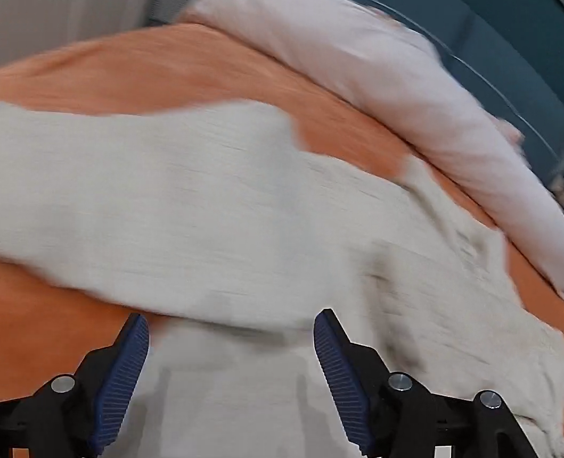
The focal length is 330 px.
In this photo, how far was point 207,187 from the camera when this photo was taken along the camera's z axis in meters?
0.22

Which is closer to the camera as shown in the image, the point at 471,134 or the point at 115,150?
the point at 115,150

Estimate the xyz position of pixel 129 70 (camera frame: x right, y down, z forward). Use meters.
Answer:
(-0.198, -0.219, 0.374)

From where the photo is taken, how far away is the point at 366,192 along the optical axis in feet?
1.21

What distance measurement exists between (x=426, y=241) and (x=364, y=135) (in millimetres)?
314

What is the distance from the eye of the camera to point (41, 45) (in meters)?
0.79

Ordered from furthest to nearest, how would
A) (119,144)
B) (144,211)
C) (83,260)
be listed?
(119,144) → (144,211) → (83,260)

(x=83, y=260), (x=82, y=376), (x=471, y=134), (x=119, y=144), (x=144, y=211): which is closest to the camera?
(x=82, y=376)

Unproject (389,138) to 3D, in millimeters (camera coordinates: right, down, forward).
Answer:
(251, -207, 712)

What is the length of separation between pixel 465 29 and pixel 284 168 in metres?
1.67

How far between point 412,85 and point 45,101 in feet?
2.40

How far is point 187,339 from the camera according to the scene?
17.0 centimetres

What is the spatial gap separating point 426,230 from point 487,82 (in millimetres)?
1462

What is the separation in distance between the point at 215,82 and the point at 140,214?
0.34 m

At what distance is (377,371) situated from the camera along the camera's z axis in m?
0.08

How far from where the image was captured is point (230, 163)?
0.23 meters

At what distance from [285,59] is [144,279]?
710 mm

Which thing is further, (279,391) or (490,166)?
(490,166)

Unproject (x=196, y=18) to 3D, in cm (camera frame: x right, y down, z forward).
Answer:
(-20.1, -55.0, 70.8)

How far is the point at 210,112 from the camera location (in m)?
0.27

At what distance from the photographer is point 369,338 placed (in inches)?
8.98

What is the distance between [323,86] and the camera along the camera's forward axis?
743mm

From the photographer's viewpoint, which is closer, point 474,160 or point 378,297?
point 378,297
